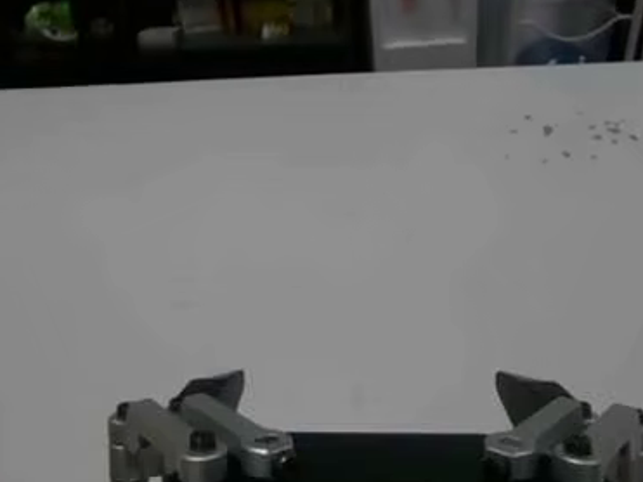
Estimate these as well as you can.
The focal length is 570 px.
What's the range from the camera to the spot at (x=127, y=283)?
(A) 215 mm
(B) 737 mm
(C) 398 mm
C

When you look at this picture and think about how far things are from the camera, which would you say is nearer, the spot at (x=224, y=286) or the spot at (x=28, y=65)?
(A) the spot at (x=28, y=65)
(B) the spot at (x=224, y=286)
B

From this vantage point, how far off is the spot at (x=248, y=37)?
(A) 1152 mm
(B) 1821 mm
B

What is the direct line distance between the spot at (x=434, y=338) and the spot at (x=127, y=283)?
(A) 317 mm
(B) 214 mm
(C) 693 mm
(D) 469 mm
B

